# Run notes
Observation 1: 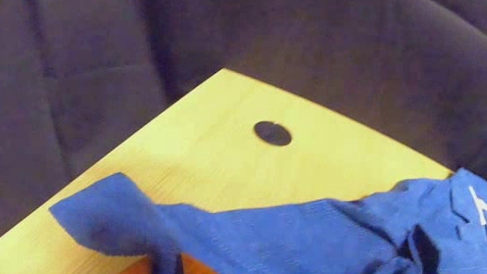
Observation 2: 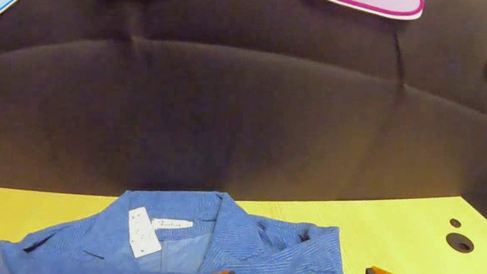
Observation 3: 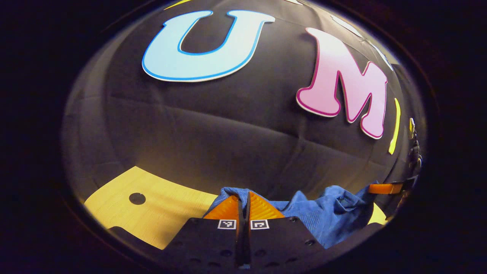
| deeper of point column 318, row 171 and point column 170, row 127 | point column 318, row 171 |
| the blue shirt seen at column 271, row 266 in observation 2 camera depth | 9.8 inches |
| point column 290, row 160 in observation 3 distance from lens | 10.0 inches |
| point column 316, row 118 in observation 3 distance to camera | 8.3 inches |
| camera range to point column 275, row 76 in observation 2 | 11.4 inches |
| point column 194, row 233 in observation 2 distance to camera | 12.7 inches |
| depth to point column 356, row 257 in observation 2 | 11.1 inches |
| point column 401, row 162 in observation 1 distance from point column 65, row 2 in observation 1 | 24.7 inches |
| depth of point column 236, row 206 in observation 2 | 13.7 inches |
